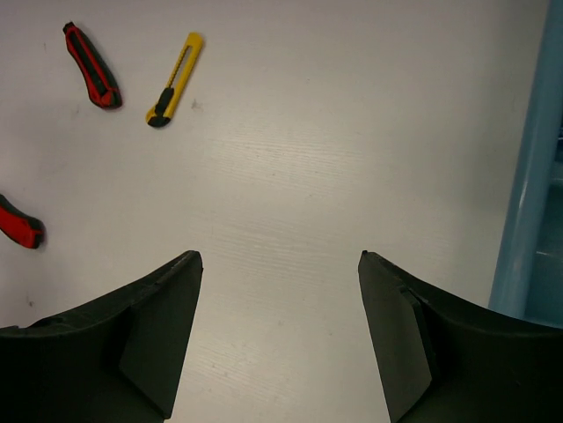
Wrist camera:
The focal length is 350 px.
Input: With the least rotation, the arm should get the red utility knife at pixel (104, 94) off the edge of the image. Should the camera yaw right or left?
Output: Right.
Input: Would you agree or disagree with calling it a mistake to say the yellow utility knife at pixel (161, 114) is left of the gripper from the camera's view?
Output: Disagree.
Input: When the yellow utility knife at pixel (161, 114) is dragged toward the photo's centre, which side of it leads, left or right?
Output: Right.
